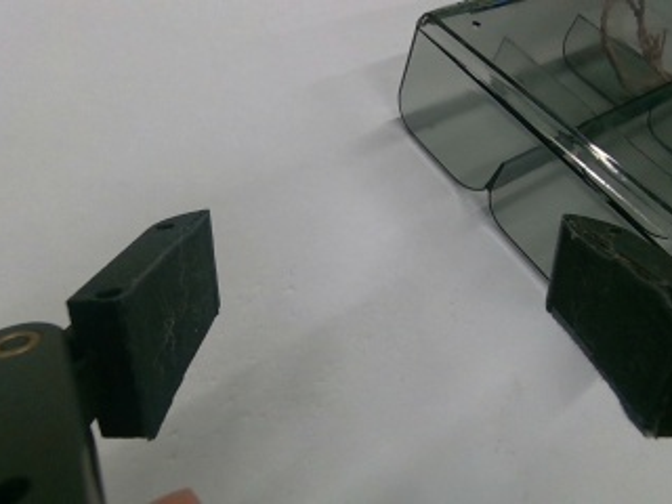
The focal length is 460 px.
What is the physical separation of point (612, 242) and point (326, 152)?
0.419ft

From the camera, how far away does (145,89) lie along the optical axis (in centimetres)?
19.8

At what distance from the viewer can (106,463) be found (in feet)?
0.402

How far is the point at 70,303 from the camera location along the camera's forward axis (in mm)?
70

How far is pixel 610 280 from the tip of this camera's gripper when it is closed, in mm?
50

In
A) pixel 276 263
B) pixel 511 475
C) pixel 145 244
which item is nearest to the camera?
pixel 145 244

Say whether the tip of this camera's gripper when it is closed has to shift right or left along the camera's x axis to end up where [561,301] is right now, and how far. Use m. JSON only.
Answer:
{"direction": "right", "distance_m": 0.040}

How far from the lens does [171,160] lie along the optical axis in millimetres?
180

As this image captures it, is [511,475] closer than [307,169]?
Yes

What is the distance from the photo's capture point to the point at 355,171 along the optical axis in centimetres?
19.0

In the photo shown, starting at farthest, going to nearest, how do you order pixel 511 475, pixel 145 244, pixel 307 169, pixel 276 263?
pixel 307 169
pixel 276 263
pixel 511 475
pixel 145 244

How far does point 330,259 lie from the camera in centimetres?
16.5

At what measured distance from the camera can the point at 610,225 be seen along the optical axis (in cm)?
9.3

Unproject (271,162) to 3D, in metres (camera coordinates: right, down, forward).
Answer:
(-0.026, -0.036, 0.186)

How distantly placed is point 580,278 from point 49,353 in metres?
0.094

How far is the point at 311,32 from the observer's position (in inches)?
9.35

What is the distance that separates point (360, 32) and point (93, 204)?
16.2cm

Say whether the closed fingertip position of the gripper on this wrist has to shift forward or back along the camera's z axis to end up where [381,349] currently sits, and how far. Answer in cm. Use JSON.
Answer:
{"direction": "forward", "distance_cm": 4.2}

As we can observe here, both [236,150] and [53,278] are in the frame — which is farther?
[236,150]

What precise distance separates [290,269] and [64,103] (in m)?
0.118

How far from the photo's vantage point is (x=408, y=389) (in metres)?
0.144

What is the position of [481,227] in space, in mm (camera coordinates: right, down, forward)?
(59, -10, 183)

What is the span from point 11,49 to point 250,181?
12.4cm

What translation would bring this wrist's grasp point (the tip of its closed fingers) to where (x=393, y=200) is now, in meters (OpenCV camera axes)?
(0.014, -0.016, 0.077)

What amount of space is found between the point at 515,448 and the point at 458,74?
5.08 inches

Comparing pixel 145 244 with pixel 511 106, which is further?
pixel 511 106

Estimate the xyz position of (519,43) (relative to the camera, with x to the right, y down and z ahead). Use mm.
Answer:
(92, -105, 224)
